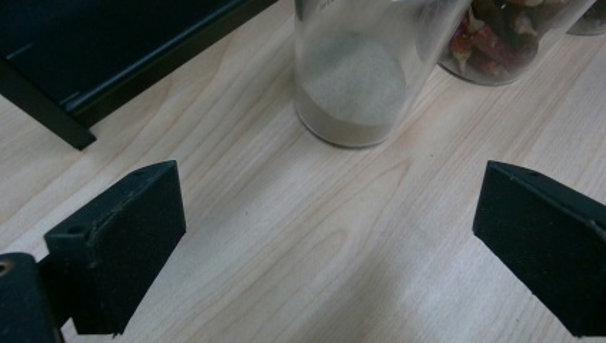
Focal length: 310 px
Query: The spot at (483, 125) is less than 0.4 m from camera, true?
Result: yes
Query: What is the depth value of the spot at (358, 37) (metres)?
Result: 0.100
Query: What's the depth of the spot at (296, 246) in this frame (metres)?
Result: 0.137
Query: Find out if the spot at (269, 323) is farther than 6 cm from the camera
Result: yes
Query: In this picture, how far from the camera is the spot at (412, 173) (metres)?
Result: 0.152
